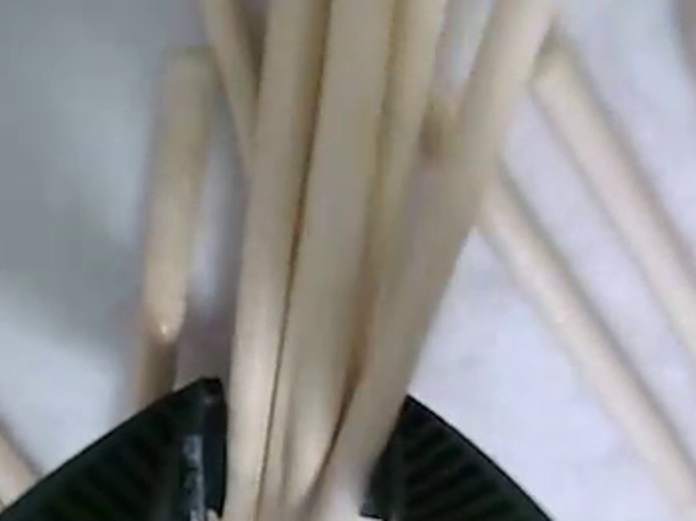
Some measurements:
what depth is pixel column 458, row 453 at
~11.2 centimeters
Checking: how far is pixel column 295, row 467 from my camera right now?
~12.1 centimeters
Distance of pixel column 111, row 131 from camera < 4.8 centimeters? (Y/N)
N
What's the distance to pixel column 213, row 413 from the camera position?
~12.1 centimeters
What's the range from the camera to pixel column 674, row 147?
~11.1 centimeters
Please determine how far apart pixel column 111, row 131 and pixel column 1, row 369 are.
~4.1 centimeters
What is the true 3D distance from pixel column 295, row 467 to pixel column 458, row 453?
~2.3 centimeters
